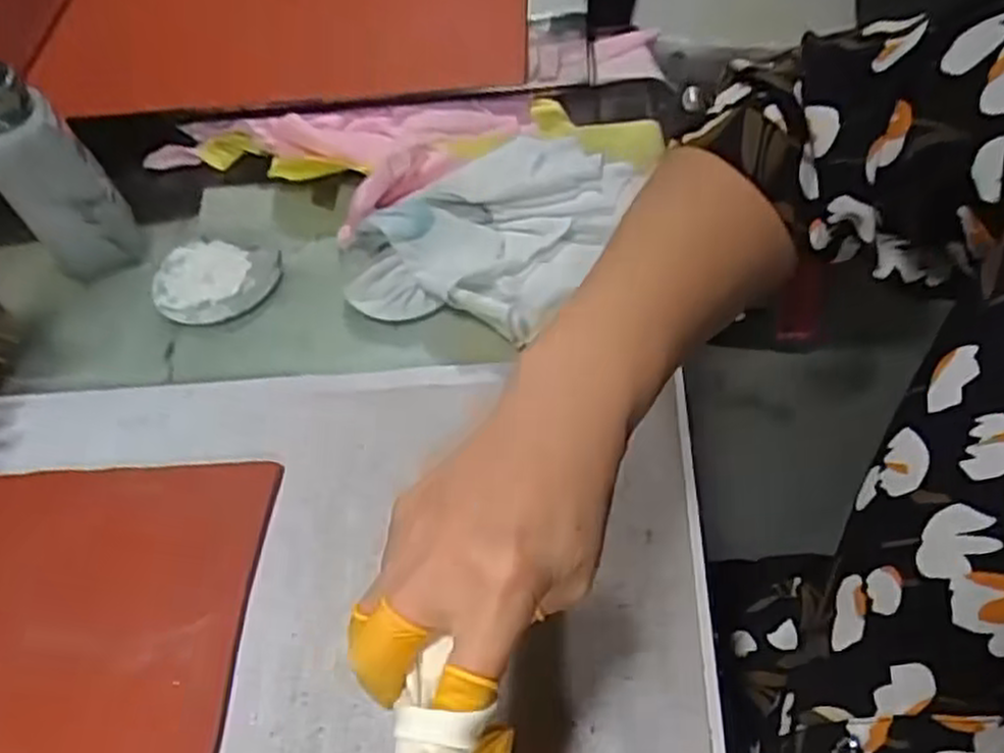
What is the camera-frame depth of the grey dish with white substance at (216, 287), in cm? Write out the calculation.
Edge pixels: (152, 280), (280, 280)
Physical size parallel to the image plane ≈ 8.5 cm
Size in pixels = 280 − 152 = 128 px
Focal length ≈ 800 px
Depth = focal length × physical size / size in pixels = 800 × 8.5 / 128 = 53.1 cm
